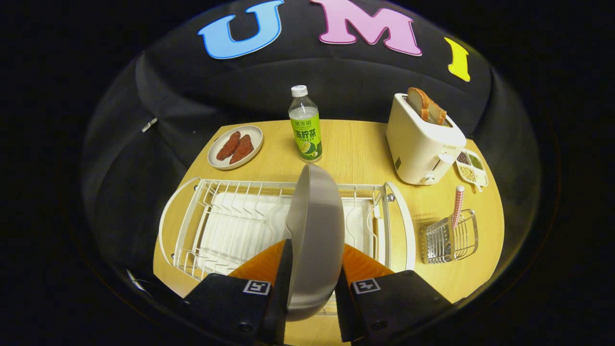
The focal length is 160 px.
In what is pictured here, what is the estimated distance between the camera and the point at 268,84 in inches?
17.84

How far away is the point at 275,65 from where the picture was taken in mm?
379

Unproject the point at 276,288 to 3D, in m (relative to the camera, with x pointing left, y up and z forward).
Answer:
(0.019, -0.070, 0.066)

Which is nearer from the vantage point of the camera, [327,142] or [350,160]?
[350,160]

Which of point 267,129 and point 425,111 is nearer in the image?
point 425,111

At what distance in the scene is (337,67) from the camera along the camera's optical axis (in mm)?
385

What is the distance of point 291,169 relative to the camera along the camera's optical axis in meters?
0.40

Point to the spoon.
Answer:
[457, 205]

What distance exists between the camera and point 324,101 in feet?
1.68

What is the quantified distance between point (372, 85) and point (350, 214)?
494 millimetres

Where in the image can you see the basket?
[451, 238]

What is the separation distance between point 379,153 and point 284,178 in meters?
0.27

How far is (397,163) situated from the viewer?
337 mm

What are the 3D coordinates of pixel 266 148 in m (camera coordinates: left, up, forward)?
(0.139, 0.111, 0.466)

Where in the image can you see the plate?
(315,230)

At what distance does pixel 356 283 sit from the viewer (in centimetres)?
6.4

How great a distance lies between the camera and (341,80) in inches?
16.76

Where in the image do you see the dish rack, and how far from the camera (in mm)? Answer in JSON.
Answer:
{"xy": [231, 226], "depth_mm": 307}

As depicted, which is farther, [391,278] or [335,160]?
[335,160]

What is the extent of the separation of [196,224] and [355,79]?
70.1cm

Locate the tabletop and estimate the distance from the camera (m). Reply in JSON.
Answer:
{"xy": [358, 148], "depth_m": 0.421}

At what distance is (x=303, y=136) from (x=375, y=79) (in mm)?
383
